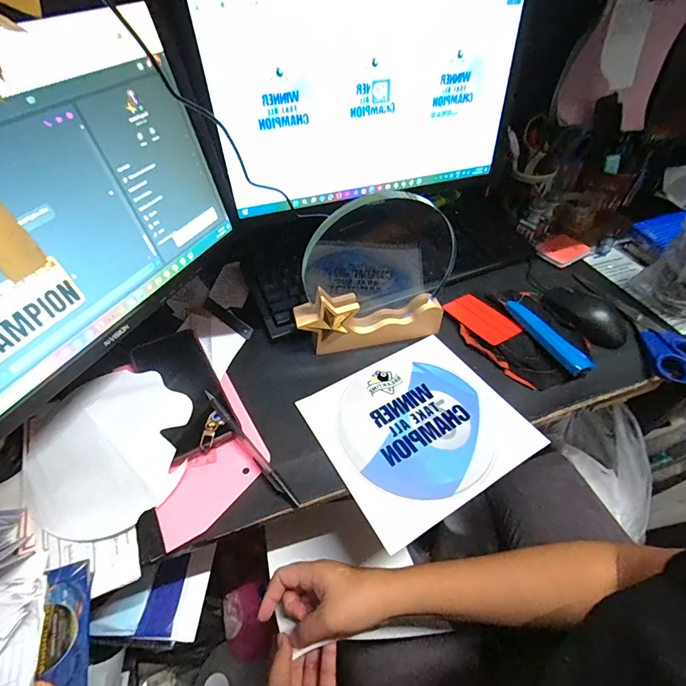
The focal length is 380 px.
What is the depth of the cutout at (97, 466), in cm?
39.1
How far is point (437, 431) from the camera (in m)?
0.421
